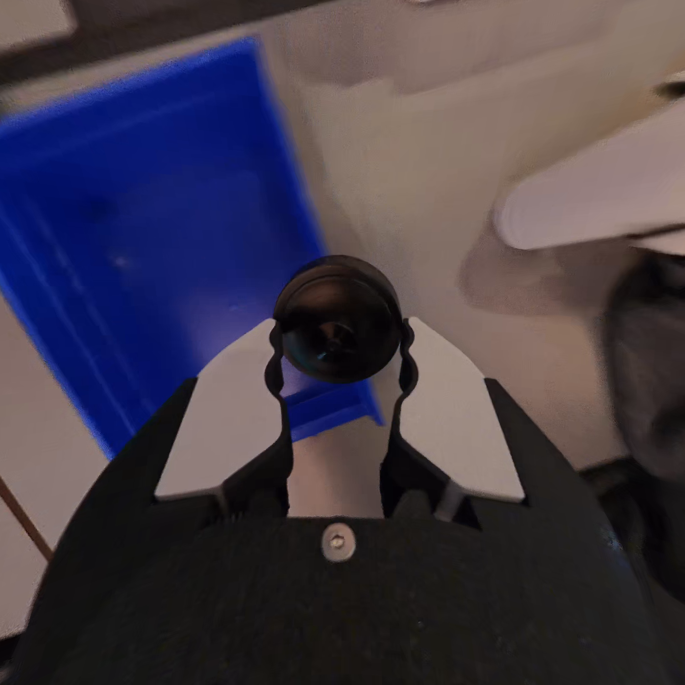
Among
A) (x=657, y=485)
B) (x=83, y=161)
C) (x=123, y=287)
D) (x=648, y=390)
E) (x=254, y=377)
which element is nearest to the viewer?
(x=254, y=377)

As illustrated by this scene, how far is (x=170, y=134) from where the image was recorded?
0.716 feet

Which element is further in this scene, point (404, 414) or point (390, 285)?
point (390, 285)

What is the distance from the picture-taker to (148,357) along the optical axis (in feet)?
0.959

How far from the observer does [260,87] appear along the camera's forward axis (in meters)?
0.197

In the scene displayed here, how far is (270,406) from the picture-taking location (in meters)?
0.080

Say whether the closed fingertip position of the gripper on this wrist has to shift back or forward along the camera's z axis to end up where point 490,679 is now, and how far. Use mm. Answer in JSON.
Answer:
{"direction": "back", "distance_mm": 107}

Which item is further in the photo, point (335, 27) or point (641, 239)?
point (335, 27)

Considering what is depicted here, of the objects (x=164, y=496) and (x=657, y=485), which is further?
(x=657, y=485)

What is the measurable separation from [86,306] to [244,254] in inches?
5.51

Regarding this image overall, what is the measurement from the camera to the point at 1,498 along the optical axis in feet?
1.114

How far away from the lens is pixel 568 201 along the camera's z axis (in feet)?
0.730

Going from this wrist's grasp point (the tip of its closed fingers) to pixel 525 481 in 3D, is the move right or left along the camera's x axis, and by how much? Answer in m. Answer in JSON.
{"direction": "right", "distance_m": 0.041}

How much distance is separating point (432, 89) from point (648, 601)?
60.6 centimetres

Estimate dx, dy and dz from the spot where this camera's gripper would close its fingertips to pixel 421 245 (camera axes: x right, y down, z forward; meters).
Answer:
(0.087, -0.095, 0.167)

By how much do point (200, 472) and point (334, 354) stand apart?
84 mm

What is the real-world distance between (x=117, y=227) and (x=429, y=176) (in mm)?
313

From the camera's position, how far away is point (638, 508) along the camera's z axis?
0.397 m

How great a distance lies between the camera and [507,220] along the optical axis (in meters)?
0.299

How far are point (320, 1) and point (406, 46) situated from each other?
0.083 metres

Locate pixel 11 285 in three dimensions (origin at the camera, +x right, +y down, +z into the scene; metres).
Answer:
(-0.224, -0.038, 0.195)

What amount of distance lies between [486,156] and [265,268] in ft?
0.836

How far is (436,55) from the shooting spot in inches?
10.65

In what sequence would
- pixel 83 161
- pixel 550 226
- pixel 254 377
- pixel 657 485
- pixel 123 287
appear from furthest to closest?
pixel 657 485
pixel 123 287
pixel 550 226
pixel 83 161
pixel 254 377

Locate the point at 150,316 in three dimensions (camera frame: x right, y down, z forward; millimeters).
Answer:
(-199, -27, 299)

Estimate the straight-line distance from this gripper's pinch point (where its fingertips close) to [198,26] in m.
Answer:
0.311

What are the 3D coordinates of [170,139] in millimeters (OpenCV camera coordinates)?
(-133, -158, 223)
